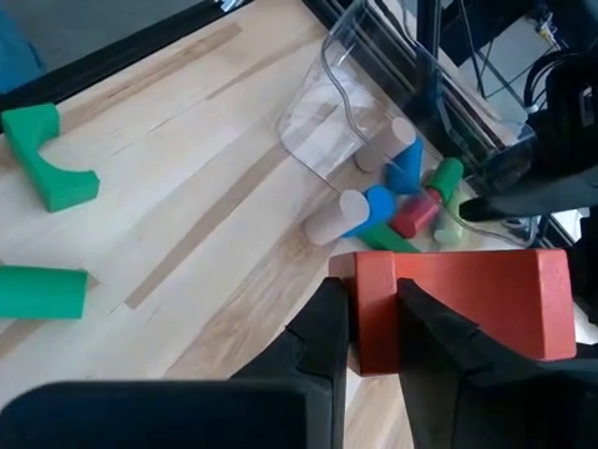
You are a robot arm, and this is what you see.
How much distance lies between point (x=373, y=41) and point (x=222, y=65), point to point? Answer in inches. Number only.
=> 7.0
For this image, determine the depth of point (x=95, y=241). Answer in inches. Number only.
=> 11.2
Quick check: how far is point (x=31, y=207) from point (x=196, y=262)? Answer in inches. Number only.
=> 4.3
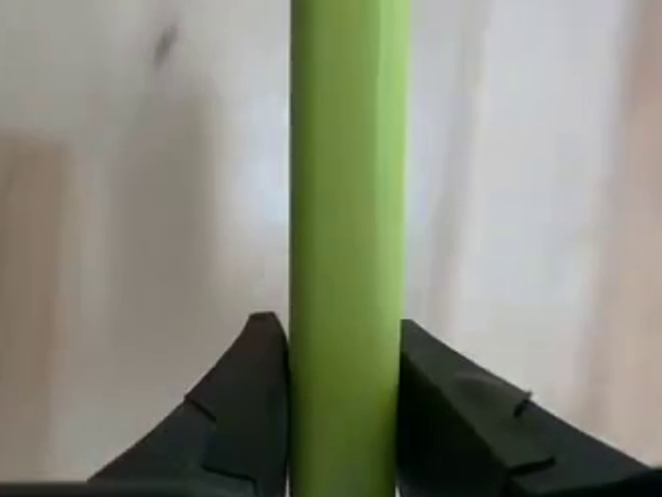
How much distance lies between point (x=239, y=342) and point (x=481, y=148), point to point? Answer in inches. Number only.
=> 3.9
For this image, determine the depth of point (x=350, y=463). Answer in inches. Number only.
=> 3.5
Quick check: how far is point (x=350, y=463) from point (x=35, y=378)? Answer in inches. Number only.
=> 3.3
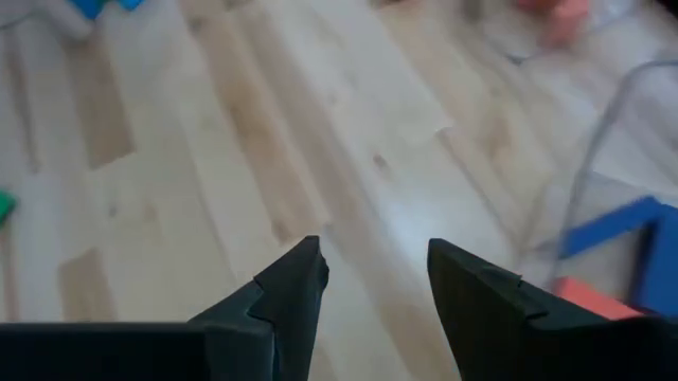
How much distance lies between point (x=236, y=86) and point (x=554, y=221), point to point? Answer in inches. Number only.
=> 11.7
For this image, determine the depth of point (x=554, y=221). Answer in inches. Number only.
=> 10.0
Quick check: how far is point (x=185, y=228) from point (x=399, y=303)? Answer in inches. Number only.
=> 7.1
